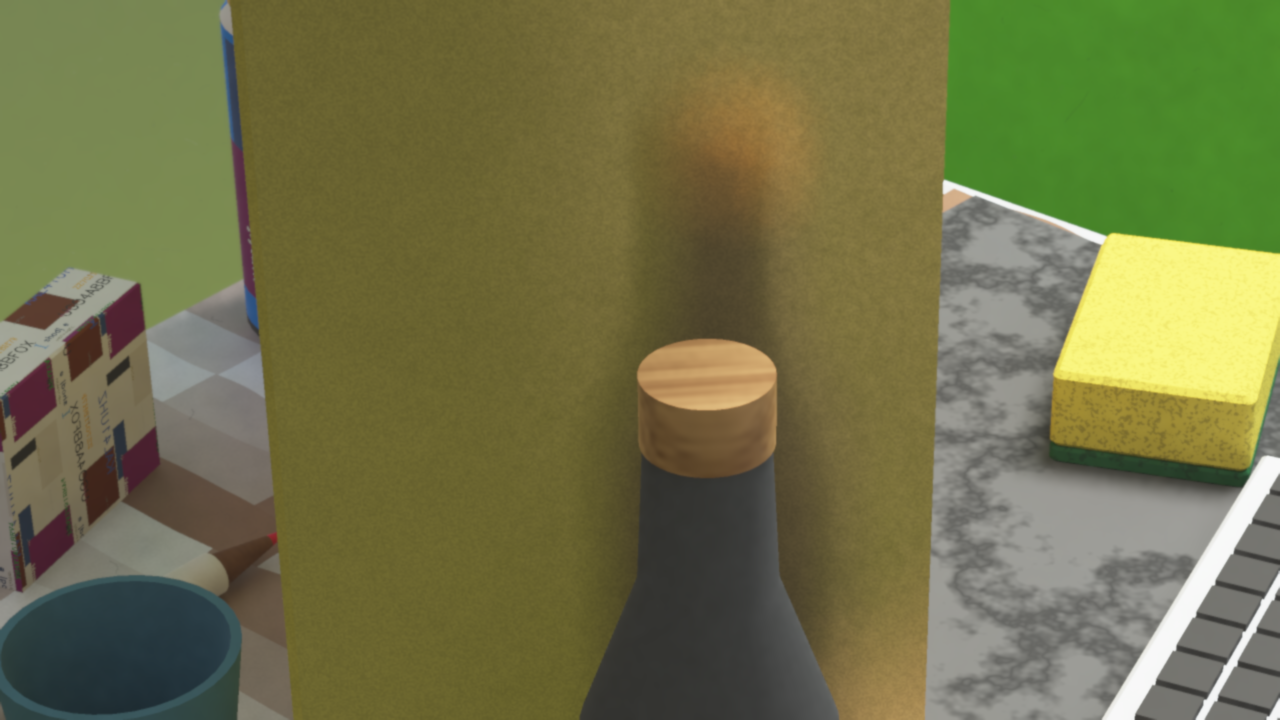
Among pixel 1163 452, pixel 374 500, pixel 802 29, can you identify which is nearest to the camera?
pixel 802 29

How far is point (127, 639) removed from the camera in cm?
90.3

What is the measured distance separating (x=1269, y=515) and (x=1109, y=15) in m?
0.51

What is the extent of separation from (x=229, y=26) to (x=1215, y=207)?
0.57 meters

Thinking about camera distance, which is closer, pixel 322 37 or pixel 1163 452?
pixel 322 37

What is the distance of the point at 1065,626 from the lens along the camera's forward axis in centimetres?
100.4

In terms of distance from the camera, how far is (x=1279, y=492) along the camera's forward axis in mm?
1038

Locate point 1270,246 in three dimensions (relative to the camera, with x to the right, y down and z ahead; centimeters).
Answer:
(29.0, -5.2, 148.2)

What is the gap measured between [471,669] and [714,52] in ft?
0.60

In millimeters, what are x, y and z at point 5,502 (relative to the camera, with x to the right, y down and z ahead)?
(-200, 45, 1015)

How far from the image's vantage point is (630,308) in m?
0.75

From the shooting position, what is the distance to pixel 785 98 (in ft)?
2.37

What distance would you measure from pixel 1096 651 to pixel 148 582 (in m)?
0.29

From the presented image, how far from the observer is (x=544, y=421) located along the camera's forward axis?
0.77 meters

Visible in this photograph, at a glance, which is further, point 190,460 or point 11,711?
point 190,460

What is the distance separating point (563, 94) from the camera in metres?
0.72

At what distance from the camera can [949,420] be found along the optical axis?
111.0 centimetres

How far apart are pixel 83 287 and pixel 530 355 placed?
13.27 inches

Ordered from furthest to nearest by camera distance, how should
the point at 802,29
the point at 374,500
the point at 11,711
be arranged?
the point at 11,711
the point at 374,500
the point at 802,29

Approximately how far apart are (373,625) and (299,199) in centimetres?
12.0

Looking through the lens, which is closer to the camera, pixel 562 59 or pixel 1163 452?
pixel 562 59

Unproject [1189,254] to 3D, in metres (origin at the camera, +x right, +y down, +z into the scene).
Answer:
(0.194, -0.037, 1.137)

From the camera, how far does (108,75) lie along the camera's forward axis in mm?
2819
